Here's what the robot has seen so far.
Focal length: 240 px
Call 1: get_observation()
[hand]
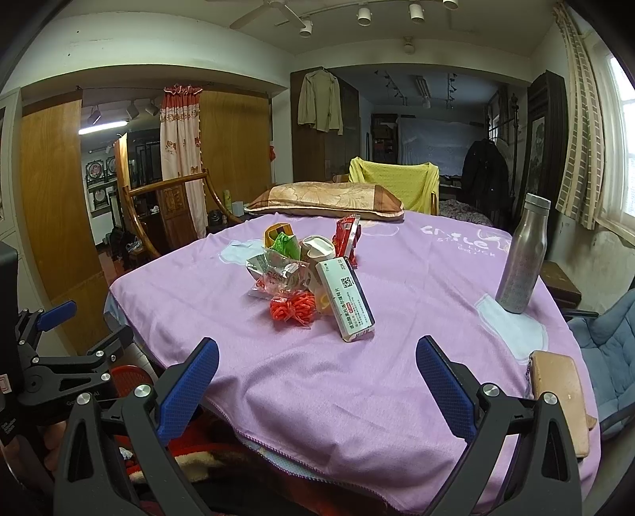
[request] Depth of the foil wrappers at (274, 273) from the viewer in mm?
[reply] 328 mm
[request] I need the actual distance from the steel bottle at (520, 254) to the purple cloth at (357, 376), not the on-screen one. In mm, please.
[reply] 328 mm
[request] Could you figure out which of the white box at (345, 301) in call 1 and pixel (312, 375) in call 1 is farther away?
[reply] the white box at (345, 301) in call 1
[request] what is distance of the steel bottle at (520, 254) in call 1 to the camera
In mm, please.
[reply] 302 mm
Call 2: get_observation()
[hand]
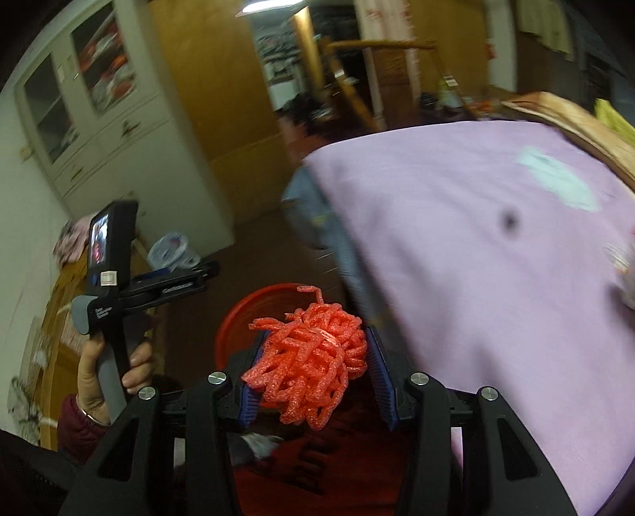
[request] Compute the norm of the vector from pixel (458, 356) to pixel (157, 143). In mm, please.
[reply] 1307 mm
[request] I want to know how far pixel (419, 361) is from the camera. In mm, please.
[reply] 128 mm
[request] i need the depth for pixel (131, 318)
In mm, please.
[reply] 181 mm
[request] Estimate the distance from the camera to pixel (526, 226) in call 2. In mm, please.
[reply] 163 mm
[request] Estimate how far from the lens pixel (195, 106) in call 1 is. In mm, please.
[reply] 1592 mm
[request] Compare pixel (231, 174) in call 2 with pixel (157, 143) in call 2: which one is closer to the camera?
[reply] pixel (157, 143) in call 2
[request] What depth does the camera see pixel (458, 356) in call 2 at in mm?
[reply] 115 mm
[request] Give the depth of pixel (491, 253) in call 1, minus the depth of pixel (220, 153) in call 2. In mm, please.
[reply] -796 mm
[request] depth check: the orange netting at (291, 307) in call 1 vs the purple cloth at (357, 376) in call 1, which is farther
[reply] the orange netting
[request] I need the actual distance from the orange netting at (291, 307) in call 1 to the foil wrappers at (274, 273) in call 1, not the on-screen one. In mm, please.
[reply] 54 mm
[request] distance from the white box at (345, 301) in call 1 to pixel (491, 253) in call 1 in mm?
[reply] 529 mm
